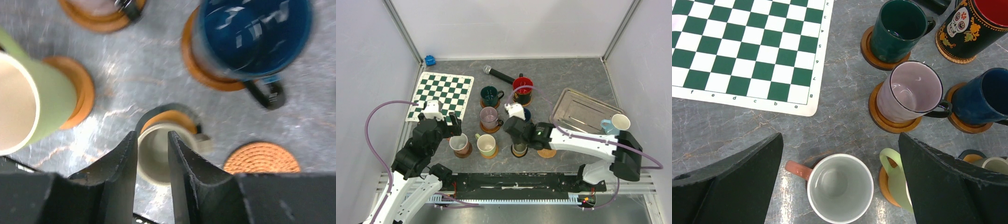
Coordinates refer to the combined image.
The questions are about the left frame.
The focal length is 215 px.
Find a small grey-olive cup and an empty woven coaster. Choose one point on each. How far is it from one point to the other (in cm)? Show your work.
Small grey-olive cup: at (156, 154), depth: about 26.7 cm
Empty woven coaster: at (261, 158), depth: about 26.5 cm
Offset in the image plane: about 13.0 cm
Depth offset = 26.7 - 26.5 = 0.2 cm
Total distance = sqrt(offset in the image plane^2 + depth offset^2) = sqrt(13.0^2 + 0.2^2) = 13.0 cm
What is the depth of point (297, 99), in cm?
25.9
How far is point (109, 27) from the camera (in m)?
0.25
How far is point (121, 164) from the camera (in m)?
0.09
